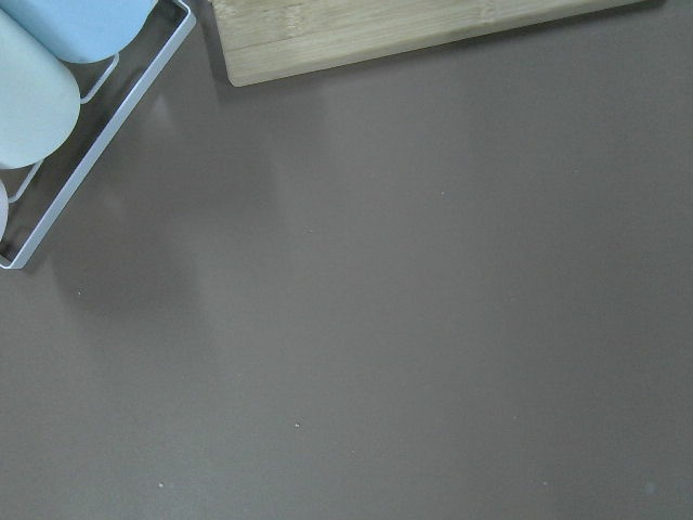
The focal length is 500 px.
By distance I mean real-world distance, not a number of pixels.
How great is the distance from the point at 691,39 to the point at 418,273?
264mm

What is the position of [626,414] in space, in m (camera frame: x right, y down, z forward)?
(0.206, 0.112, 0.371)

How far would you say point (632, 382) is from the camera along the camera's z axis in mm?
371

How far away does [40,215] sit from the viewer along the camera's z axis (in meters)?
0.36

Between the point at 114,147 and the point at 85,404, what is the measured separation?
0.19 meters

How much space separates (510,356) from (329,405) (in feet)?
0.45

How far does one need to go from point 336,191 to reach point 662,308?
25.5 cm

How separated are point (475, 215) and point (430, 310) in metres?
0.08

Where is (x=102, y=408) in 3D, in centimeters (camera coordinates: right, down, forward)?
(-18.0, 10.7, 37.0)

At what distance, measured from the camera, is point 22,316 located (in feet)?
1.21

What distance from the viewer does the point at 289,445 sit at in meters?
0.37

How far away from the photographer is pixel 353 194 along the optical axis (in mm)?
367

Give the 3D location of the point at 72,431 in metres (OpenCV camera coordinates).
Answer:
(-0.202, 0.124, 0.370)

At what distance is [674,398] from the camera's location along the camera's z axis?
1.217ft

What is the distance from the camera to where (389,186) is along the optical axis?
367mm

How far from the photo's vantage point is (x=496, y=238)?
368 mm

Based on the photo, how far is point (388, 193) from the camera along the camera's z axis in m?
0.37

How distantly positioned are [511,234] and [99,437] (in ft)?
1.11
